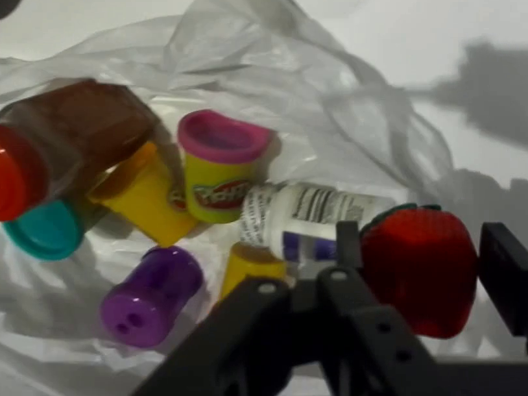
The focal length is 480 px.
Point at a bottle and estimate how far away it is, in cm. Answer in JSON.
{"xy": [17, 160], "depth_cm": 20.7}
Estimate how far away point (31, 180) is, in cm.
21.3
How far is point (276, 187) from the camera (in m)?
0.29
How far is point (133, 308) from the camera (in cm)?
29.8
